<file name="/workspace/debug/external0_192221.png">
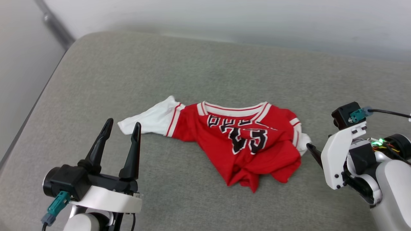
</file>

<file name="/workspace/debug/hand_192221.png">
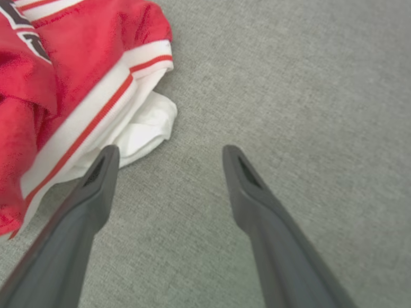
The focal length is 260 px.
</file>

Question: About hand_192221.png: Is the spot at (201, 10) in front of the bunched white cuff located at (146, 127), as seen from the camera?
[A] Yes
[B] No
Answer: B

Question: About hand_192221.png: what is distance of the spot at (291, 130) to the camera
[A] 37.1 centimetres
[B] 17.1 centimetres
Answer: B

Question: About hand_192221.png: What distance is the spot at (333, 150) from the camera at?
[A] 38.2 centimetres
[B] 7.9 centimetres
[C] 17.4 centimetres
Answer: C

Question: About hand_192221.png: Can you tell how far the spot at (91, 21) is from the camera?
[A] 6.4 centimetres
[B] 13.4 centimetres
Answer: B

